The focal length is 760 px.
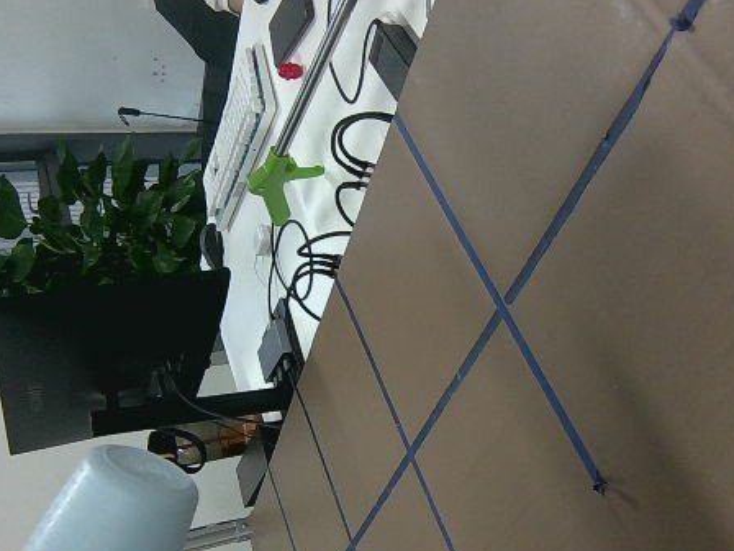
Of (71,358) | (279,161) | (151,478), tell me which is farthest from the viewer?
(71,358)

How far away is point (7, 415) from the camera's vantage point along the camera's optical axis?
47.06 inches

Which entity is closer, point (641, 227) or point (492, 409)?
point (641, 227)

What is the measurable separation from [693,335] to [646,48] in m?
0.170

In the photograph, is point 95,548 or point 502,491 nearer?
point 95,548

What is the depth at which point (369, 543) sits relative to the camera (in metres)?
0.897

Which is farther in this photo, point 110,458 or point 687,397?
point 687,397

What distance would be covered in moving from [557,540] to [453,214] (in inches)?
11.02

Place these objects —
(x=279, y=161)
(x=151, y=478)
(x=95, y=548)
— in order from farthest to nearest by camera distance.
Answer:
(x=279, y=161), (x=151, y=478), (x=95, y=548)

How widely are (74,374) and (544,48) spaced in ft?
2.917

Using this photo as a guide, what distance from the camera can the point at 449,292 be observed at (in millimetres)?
677

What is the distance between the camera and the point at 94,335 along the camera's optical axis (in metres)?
1.087

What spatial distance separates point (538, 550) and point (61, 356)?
774 mm

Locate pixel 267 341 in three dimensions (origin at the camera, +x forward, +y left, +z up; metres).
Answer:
(1.350, 0.175, -0.118)

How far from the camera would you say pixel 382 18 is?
2.922ft

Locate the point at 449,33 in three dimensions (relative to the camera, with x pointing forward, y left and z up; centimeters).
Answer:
(63.8, -6.9, 19.9)

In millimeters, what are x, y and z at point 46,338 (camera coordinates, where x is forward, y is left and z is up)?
(1059, 440, -87)

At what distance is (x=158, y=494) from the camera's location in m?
0.364

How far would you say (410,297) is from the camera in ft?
2.448

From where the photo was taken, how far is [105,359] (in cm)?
114.4

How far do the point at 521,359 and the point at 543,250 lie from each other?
9.1 cm

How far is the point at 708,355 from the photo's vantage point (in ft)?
1.396

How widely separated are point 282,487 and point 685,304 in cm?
87.7
